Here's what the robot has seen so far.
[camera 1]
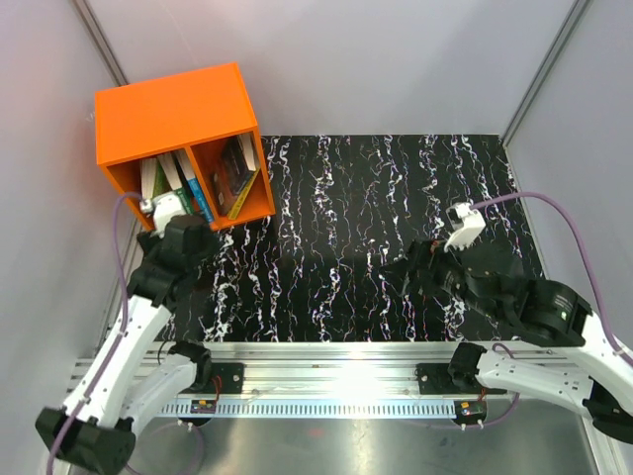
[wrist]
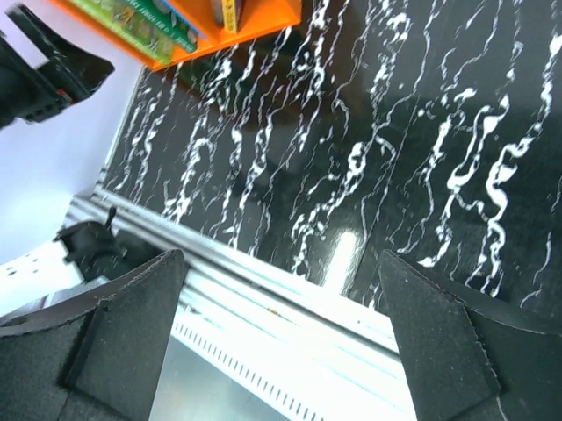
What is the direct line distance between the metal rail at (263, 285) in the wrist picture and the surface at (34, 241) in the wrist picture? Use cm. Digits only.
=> 58.0
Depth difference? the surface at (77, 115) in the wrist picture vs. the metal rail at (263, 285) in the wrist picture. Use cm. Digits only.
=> 23.0
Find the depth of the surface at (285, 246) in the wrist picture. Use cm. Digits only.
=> 49.6
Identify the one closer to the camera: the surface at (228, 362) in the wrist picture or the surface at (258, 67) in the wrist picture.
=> surface at (228, 362) in the wrist picture
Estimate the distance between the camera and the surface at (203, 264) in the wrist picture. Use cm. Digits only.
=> 56.5
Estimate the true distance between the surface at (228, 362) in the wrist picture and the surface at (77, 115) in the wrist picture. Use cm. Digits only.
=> 60.9
